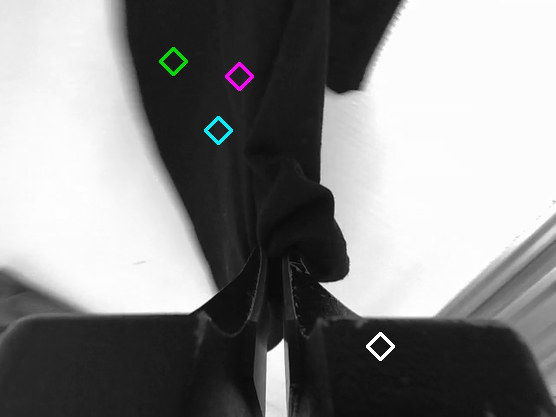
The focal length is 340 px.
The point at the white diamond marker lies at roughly 3.2 centimeters from the camera.
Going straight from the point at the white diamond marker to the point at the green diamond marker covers 28.0 centimeters.
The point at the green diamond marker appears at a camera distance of 26.2 centimeters.
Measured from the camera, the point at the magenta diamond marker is 23.5 centimeters away.
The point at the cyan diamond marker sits 26.8 centimeters from the camera.
